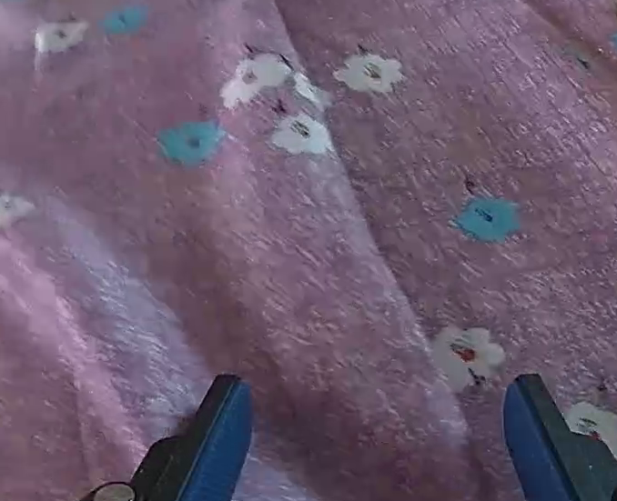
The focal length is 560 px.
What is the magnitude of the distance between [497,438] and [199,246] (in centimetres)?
9.5

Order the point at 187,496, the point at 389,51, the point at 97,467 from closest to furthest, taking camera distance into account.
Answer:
the point at 187,496 → the point at 97,467 → the point at 389,51

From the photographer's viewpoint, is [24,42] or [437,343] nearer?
[437,343]

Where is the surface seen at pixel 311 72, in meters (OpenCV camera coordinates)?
(0.000, -0.067, 0.203)

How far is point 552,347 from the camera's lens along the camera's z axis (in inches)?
5.35

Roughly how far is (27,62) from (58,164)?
3.10 inches

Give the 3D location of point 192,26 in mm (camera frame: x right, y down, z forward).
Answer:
(-52, -96, 225)

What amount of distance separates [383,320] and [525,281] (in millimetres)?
45

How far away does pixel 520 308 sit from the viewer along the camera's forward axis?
5.64 inches

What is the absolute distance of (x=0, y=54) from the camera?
23.3 cm

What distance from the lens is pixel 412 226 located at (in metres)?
0.16

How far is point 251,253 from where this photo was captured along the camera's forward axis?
0.15 meters

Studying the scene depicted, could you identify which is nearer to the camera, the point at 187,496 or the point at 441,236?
the point at 187,496

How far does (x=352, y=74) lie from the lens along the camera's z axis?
0.20 m

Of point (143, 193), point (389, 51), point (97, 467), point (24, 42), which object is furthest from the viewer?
point (24, 42)

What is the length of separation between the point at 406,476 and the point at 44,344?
4.05 inches

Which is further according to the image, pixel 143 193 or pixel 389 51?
pixel 389 51

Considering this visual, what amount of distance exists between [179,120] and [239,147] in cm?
3.1

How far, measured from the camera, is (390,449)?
118 mm

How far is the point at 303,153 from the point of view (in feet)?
0.56

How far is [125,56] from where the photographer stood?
0.718 feet

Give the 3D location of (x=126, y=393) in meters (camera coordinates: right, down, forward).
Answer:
(-0.045, 0.034, 0.128)

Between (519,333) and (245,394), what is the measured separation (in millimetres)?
73
